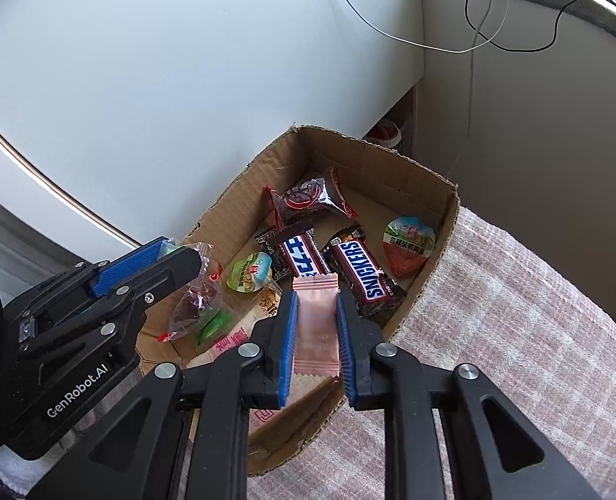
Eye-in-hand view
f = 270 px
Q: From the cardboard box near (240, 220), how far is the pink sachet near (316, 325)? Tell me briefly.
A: Around 16.0 cm.
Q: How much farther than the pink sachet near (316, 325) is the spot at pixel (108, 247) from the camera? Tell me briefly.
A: Estimated 9.3 cm.
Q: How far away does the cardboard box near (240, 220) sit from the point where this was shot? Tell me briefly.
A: Around 25.2 cm.
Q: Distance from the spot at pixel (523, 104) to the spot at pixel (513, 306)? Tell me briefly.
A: approx 43.1 cm
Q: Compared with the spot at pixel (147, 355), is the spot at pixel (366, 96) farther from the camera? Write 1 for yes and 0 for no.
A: 1
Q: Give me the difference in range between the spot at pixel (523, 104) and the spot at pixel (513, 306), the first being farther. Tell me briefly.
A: 16.0 cm farther.
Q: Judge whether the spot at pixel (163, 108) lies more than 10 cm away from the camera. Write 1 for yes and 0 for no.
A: 1
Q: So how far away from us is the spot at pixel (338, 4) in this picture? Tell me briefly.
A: That's 23.3 cm.
